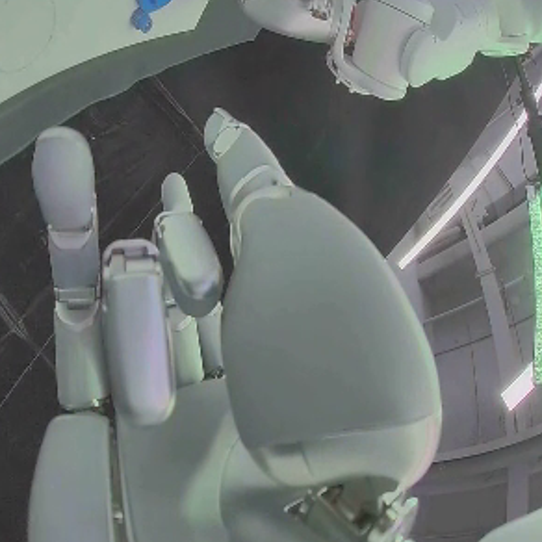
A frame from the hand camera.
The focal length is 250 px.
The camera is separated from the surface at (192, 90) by 85 cm.
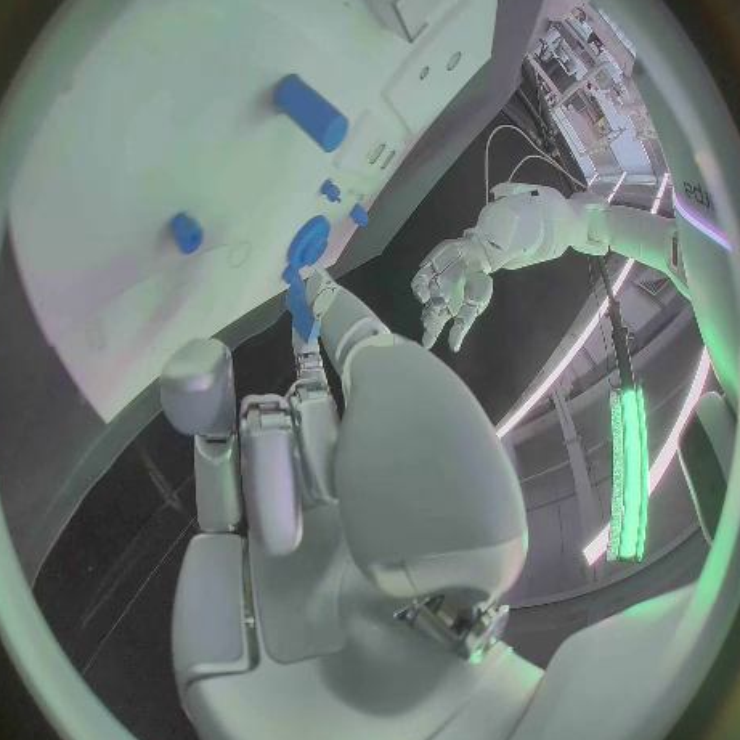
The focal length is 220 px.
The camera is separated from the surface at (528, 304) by 98 cm.
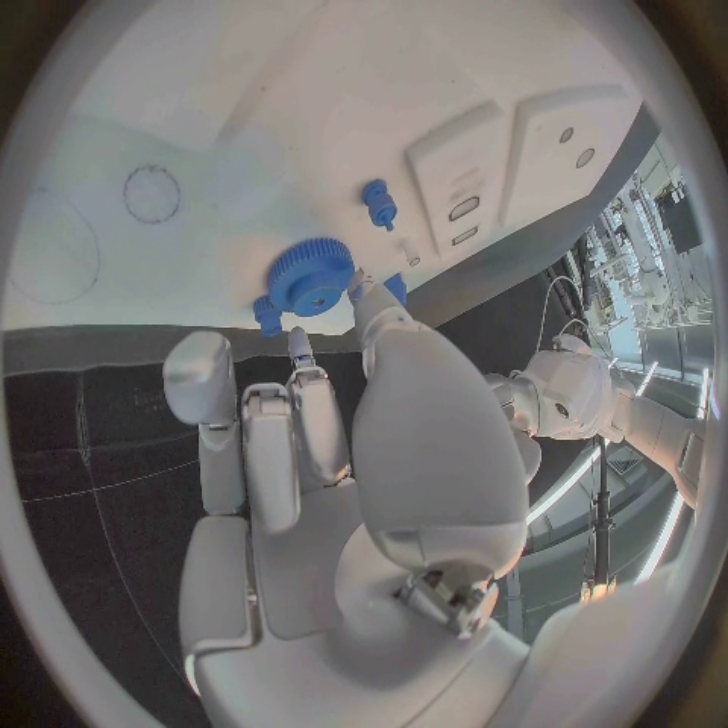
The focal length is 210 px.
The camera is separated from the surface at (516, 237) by 19 cm.
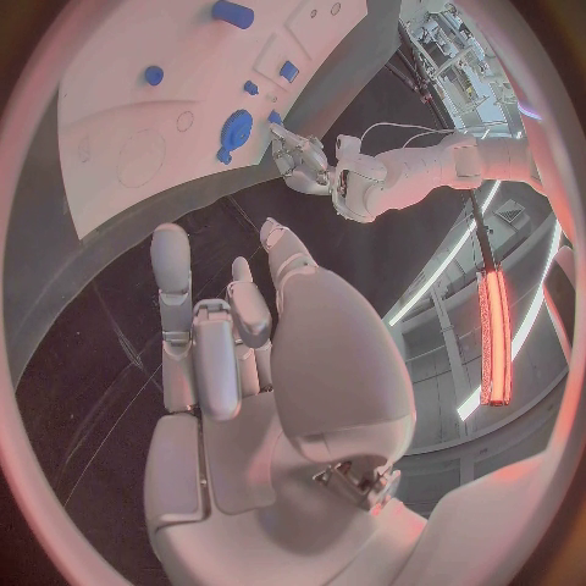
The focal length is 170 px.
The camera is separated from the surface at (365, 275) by 107 cm.
